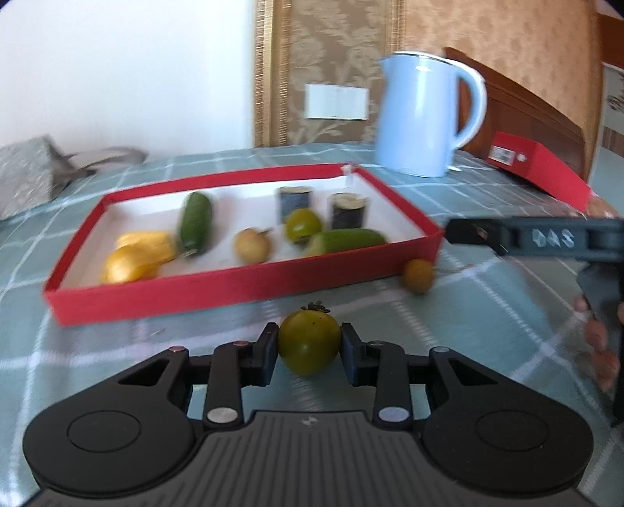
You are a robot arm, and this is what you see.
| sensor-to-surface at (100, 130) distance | 54.6 cm |
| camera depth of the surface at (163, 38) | 49.1 cm |
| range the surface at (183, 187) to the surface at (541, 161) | 71.6 cm |
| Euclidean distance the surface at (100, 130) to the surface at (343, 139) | 64.8 cm |
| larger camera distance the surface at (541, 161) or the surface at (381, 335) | the surface at (541, 161) |
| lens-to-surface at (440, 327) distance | 18.6 cm |
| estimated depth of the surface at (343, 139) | 73.6 cm |
